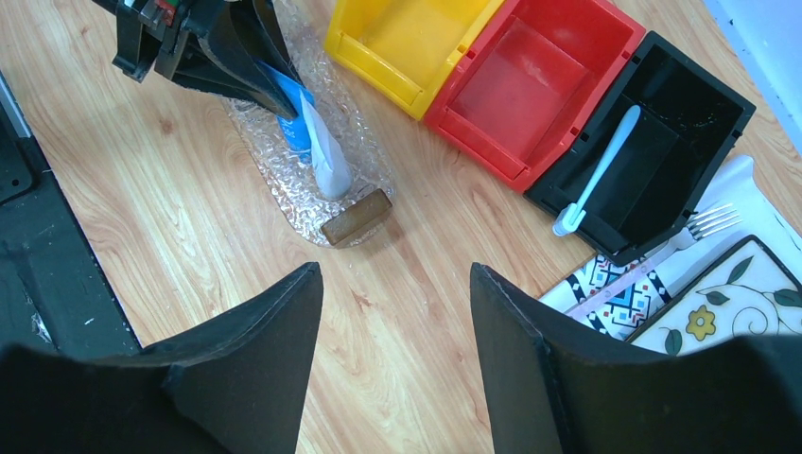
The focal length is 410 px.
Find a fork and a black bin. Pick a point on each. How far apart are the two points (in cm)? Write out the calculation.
Fork: at (720, 218), depth ≈ 42.8 cm
Black bin: at (694, 111), depth ≈ 40.1 cm
Offset across the image ≈ 11.6 cm
Depth offset = 42.8 - 40.1 = 2.7 cm
Total distance = √(offset across the image² + depth offset²) = √(11.6² + 2.7²) = 11.9 cm
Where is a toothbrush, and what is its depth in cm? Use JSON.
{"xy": [572, 215], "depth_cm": 36.6}
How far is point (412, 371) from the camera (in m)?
0.397
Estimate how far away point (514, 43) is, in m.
0.438
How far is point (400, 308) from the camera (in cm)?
40.3
